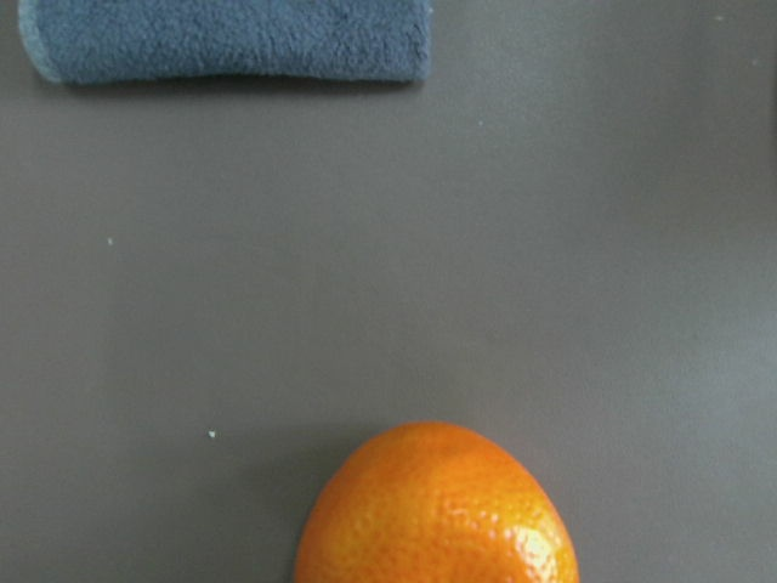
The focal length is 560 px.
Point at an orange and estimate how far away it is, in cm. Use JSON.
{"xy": [430, 504], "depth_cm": 12.4}
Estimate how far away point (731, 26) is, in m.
0.186
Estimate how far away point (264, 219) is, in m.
0.179
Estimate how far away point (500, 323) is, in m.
0.178
